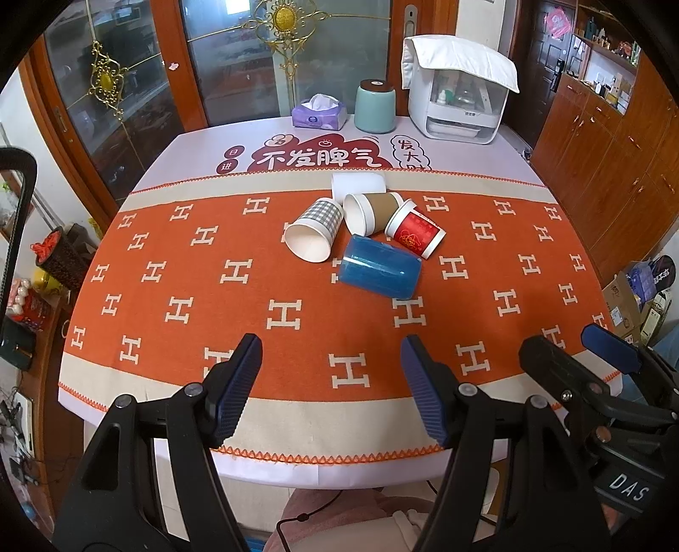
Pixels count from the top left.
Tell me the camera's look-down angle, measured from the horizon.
58 deg

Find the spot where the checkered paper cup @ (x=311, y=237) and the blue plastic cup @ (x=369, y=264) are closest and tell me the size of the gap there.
3.1 cm

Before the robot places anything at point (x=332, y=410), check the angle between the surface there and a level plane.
0 deg

